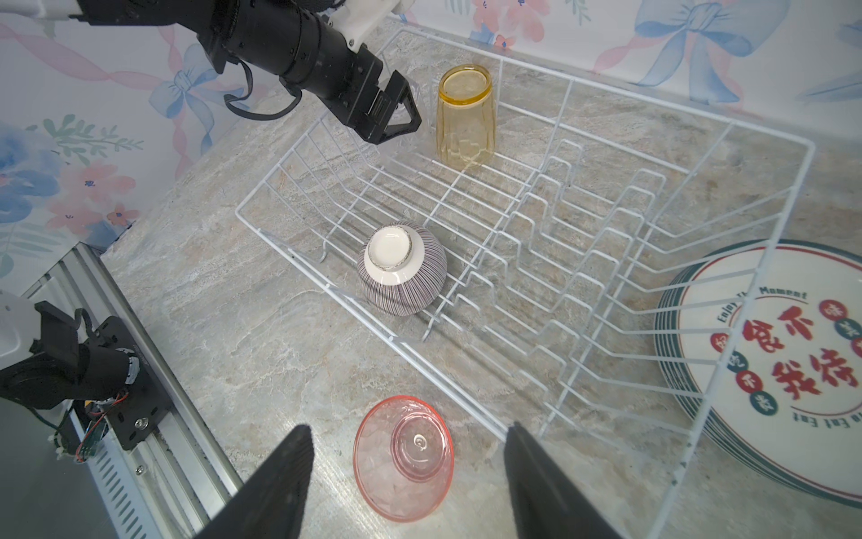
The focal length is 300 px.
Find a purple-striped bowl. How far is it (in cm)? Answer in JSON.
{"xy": [400, 268], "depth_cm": 31.9}
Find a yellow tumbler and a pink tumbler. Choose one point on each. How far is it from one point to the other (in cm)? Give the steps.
Yellow tumbler: pixel (465, 117), depth ≈ 35.5 cm
Pink tumbler: pixel (402, 459), depth ≈ 31.9 cm
Offset across the image ≈ 36.3 cm
Depth offset = 35.5 − 31.9 = 3.6 cm
Distance = √(offset across the image² + depth offset²) = √(36.3² + 3.6²) = 36.5 cm
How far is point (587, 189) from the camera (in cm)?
39.5
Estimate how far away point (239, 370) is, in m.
0.399
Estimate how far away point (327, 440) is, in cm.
34.3
